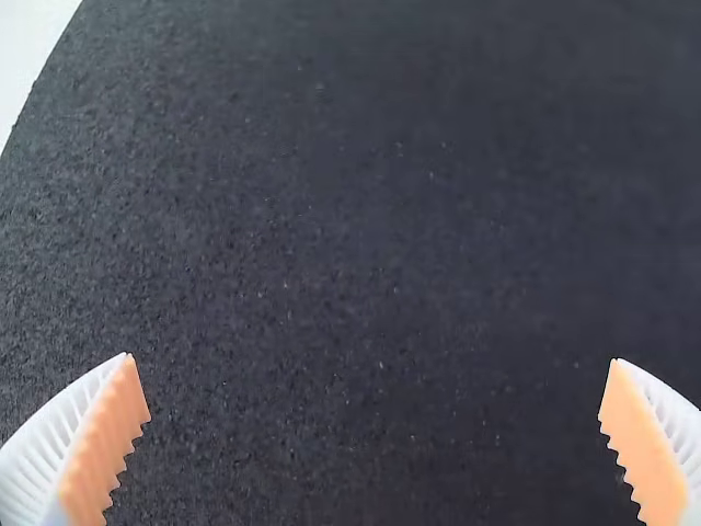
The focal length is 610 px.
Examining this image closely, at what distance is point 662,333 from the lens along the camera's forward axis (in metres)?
0.216

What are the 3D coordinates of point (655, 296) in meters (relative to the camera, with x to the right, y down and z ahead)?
(0.114, 0.009, 0.225)

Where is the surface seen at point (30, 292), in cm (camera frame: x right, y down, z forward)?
(-14.8, 0.8, 21.8)

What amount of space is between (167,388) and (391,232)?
0.343ft

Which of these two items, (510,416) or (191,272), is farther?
(191,272)

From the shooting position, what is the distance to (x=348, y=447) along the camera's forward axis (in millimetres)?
192

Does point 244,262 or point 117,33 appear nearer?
point 244,262

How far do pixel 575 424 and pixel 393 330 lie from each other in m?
0.074

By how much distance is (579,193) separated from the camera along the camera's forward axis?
25.1 centimetres

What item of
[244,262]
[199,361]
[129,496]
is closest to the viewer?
[129,496]

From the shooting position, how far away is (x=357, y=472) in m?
0.188

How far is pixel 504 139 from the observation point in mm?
265

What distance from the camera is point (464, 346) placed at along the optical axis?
0.695 ft

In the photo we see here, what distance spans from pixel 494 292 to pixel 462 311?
0.050 feet

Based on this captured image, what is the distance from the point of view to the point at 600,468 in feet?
0.618

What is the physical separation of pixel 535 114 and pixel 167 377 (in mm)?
203

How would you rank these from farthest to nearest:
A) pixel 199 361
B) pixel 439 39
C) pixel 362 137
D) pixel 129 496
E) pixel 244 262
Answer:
pixel 439 39, pixel 362 137, pixel 244 262, pixel 199 361, pixel 129 496

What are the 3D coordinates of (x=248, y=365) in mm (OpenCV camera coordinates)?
(-45, 32, 206)

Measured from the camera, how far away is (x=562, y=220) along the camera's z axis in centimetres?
24.2

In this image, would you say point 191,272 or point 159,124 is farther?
point 159,124

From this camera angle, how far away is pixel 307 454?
0.190 m

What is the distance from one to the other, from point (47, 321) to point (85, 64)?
170 mm

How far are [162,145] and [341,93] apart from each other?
0.088 metres
